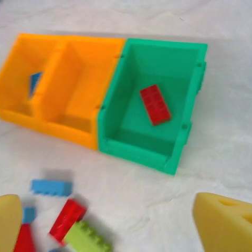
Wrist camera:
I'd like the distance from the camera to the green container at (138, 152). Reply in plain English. Around 29.7 centimetres.
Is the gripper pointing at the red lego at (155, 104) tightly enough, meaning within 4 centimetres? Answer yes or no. No.
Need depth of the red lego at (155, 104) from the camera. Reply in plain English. 33.5 centimetres from the camera.
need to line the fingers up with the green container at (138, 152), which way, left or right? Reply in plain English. Right!
